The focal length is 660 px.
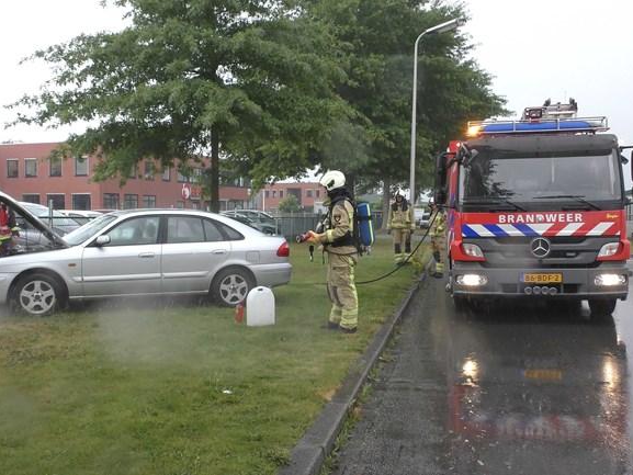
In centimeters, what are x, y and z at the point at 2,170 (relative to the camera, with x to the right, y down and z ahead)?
(-2674, -571, 5650)

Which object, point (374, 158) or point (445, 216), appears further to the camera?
point (374, 158)

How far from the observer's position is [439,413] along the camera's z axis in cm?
519

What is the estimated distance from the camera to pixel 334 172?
25.4ft

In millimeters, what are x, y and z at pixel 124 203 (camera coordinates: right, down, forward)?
(-16112, -2856, 55647)

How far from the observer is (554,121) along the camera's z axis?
944 cm

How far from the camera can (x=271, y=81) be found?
520 inches

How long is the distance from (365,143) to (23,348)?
64.7 ft

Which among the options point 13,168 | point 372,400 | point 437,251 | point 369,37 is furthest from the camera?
point 13,168

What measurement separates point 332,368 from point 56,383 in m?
2.37

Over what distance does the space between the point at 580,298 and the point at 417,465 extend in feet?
17.2

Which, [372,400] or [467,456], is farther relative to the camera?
[372,400]

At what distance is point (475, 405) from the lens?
5.37m

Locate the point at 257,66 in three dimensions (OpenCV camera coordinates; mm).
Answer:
(-1150, -3323, 12880)

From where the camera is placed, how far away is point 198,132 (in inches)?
530

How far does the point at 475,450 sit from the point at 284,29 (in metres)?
10.5

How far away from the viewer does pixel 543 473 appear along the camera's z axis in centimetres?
401

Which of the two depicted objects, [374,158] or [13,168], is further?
[13,168]

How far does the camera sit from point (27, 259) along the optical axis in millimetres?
8506

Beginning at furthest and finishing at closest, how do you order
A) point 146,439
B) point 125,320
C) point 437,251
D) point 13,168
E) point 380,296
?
1. point 13,168
2. point 437,251
3. point 380,296
4. point 125,320
5. point 146,439

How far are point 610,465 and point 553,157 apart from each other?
5319mm

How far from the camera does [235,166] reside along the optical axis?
30225 millimetres

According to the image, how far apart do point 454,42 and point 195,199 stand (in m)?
35.8
